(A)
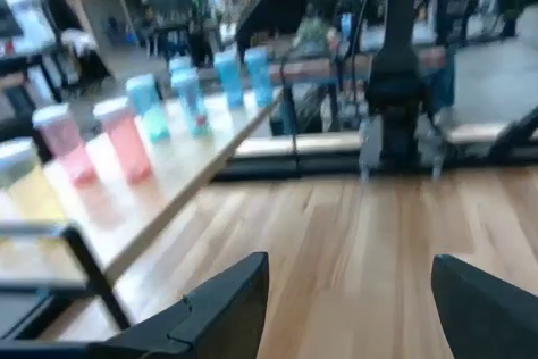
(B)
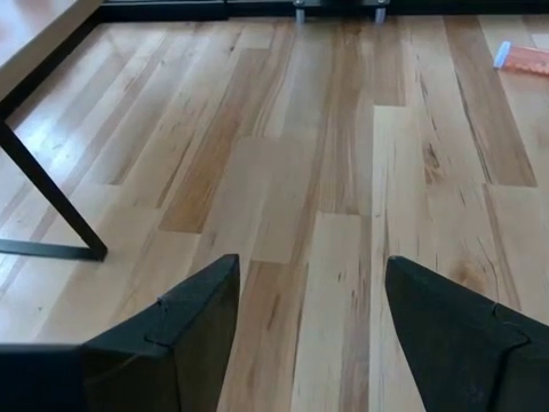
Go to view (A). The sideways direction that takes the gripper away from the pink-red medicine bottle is right.
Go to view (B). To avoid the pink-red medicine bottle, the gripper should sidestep left.
